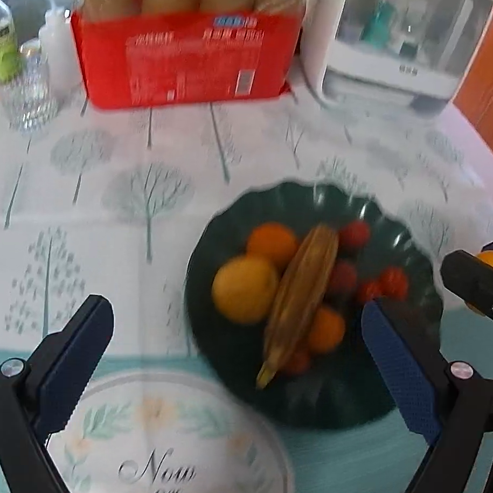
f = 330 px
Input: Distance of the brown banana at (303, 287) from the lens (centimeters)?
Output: 22.3 cm
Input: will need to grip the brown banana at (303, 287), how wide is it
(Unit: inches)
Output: 1.2 in
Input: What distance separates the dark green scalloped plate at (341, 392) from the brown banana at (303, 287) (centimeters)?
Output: 10.3 cm
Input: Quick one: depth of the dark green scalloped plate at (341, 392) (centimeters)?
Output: 23.1 cm
